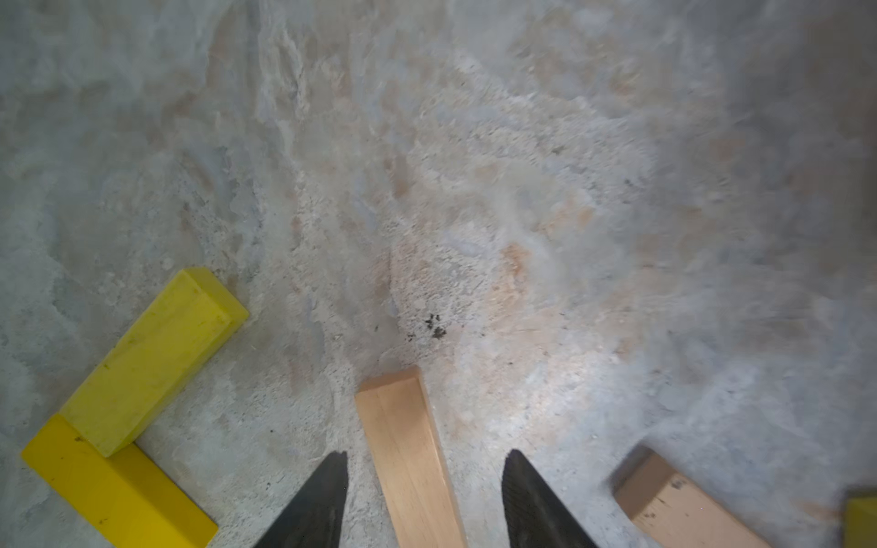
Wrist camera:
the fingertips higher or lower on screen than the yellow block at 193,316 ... lower
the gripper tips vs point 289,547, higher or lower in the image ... higher
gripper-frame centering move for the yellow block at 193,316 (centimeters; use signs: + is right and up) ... -9.4, 2.2
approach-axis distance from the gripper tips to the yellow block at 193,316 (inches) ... 1.7
